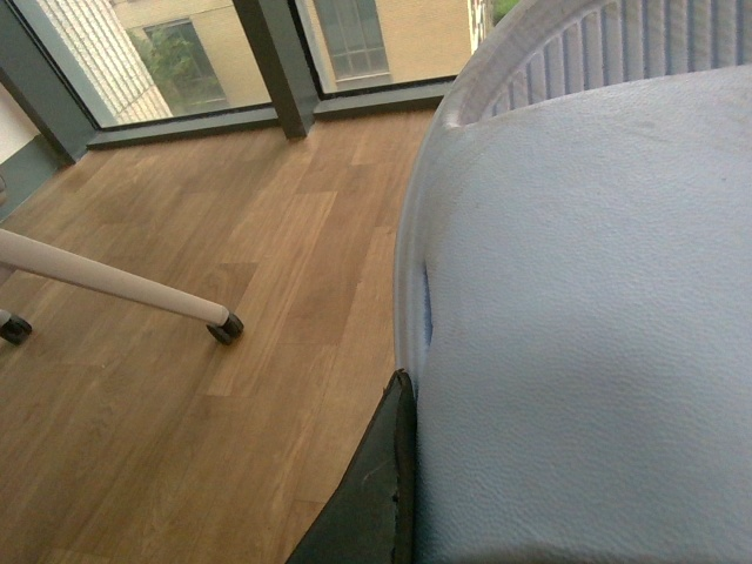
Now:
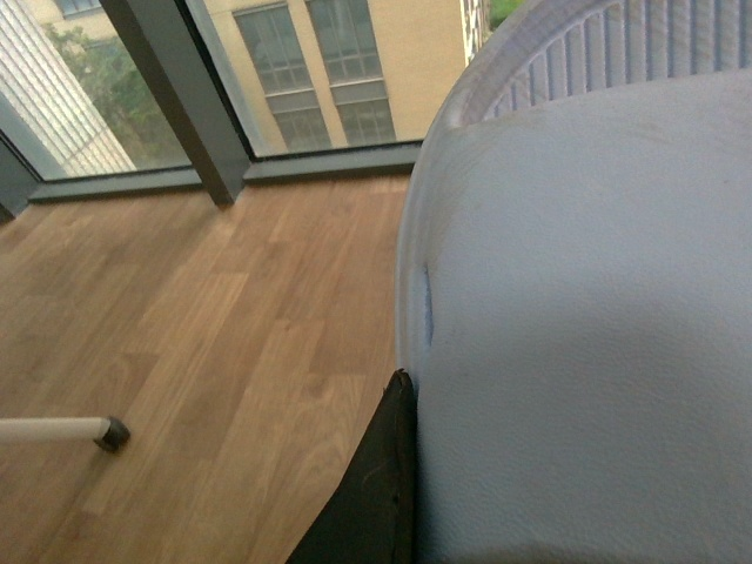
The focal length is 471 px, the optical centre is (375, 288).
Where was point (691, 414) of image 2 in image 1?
moved
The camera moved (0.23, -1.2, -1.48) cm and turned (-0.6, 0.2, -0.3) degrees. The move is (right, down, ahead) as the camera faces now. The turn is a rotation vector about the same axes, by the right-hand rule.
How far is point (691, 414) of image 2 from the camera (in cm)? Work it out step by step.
Same point in image 1: it moved, so can't triangulate
Estimated depth: about 6.6 cm
